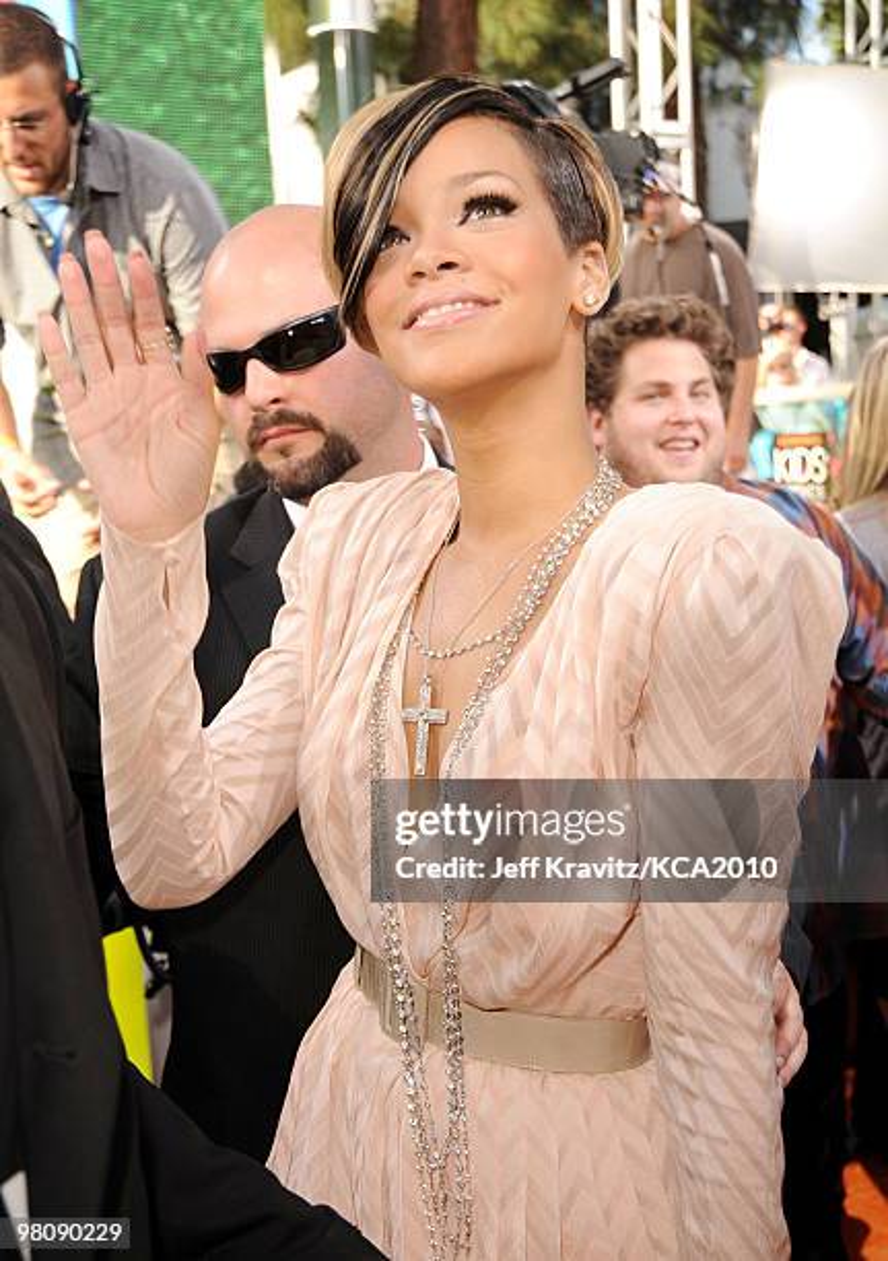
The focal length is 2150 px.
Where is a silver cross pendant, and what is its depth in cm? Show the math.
Location: (423, 724)
Edges: (419, 773), (427, 674)
Span in the image = sqrt((427 - 419)^2 + (773 - 674)^2) = 99 px
True span: about 7.7 cm
Distance = focal length * true span / span in the image = 2150 * 7.7 / 99 = 167.2 cm
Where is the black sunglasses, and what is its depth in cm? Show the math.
Location: (281, 349)
Edges: (213, 376), (343, 328)
Span in the image = sqrt((343 - 213)^2 + (376 - 328)^2) = 139 px
True span: about 13.1 cm
Distance = focal length * true span / span in the image = 2150 * 13.1 / 139 = 202.6 cm
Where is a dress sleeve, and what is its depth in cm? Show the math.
Location: (726, 952)
Edges: (713, 1255), (744, 507)
Span in the image = sqrt((744 - 713)^2 + (1255 - 507)^2) = 749 px
True span: about 53.1 cm
Distance = focal length * true span / span in the image = 2150 * 53.1 / 749 = 152.4 cm
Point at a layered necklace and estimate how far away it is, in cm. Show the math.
Location: (456, 1144)
Edges: (431, 1255), (598, 464)
Span in the image = sqrt((598 - 431)^2 + (1255 - 464)^2) = 808 px
True span: about 62.2 cm
Distance = focal length * true span / span in the image = 2150 * 62.2 / 808 = 165.5 cm
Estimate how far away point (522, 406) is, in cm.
165.0
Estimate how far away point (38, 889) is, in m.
1.093
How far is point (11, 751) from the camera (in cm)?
109.4
